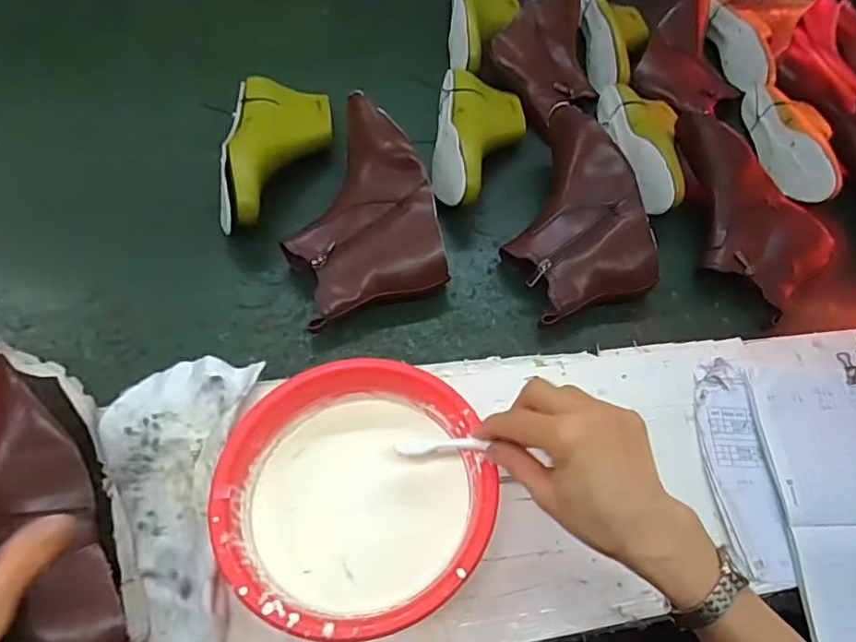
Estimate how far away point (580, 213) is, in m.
0.611
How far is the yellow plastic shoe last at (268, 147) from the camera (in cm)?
64.6
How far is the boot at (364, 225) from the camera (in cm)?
61.5
